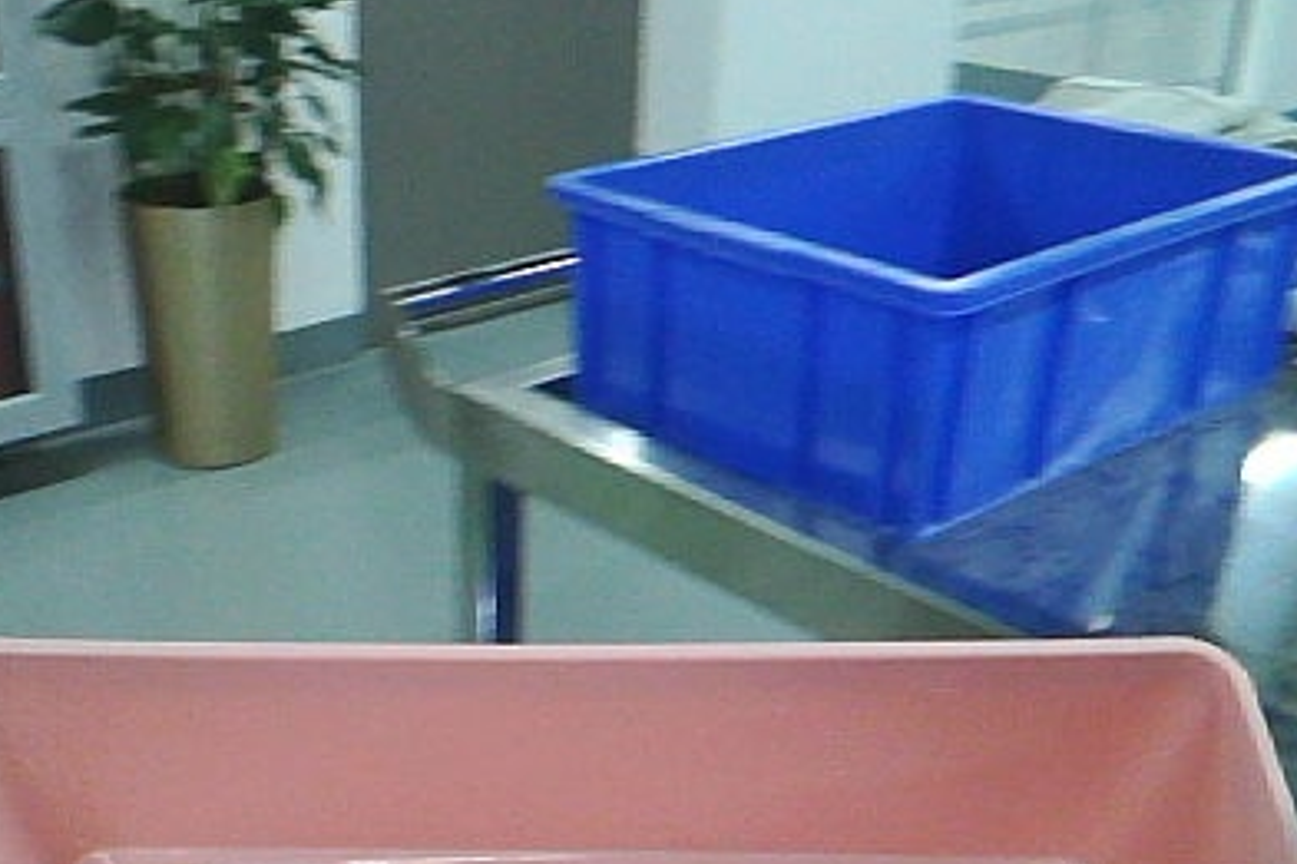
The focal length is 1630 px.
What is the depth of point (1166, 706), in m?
0.413
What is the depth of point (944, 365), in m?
0.943
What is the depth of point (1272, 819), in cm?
37.4
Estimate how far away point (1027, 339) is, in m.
0.991
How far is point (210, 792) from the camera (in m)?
0.452
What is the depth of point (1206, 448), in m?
1.151
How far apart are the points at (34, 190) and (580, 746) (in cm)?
279.0
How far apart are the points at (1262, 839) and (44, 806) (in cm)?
31.3
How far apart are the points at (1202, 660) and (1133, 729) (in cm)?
3.1
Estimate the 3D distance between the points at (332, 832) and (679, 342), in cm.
70.3
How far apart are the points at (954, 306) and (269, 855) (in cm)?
58.8
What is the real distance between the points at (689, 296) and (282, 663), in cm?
73.4
